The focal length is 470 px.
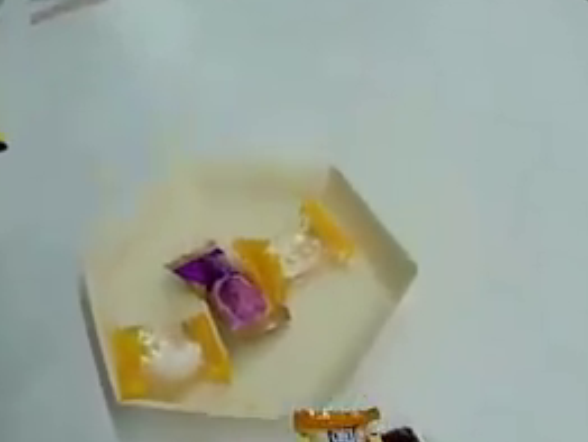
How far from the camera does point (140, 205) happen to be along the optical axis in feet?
1.100

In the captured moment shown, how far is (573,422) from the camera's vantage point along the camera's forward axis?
9.66 inches

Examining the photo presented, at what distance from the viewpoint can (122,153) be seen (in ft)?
1.395

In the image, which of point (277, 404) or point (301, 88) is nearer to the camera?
point (277, 404)

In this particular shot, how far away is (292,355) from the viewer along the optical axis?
0.923ft

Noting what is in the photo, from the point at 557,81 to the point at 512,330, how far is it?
40.9 centimetres

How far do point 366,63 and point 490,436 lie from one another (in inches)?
16.99

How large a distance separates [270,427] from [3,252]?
267 mm

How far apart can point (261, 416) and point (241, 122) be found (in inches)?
11.75

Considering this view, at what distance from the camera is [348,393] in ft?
0.881

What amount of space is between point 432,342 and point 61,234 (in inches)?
11.72

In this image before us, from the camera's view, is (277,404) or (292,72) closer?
(277,404)

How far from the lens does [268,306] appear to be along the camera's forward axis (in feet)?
0.946

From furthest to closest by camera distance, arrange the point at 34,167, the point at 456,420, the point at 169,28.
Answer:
the point at 169,28
the point at 34,167
the point at 456,420

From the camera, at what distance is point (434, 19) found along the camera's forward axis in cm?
65.0

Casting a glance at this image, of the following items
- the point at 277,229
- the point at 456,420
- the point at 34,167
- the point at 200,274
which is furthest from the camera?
the point at 34,167

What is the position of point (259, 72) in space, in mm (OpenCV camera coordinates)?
(-41, -168, 520)

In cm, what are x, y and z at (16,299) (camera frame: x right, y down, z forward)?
(-21.3, 5.5, 31.5)

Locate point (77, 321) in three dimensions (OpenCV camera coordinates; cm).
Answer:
(-15.3, 6.8, 30.3)

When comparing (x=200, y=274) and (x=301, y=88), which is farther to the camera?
(x=301, y=88)

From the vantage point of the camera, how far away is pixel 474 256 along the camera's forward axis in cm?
34.0

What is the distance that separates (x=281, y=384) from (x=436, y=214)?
0.189m

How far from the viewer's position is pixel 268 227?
0.352m
